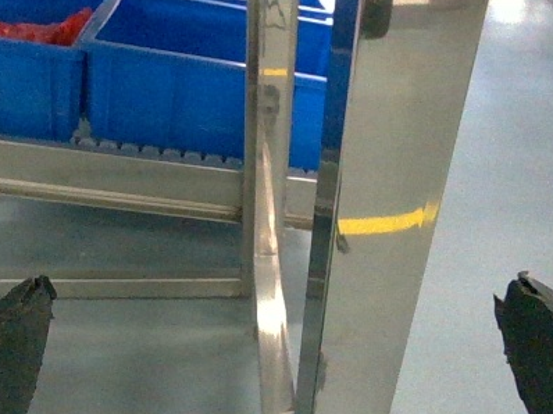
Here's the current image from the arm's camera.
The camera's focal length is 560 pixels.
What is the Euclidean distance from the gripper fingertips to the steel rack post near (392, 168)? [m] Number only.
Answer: 0.100
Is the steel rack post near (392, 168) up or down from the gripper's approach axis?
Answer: down
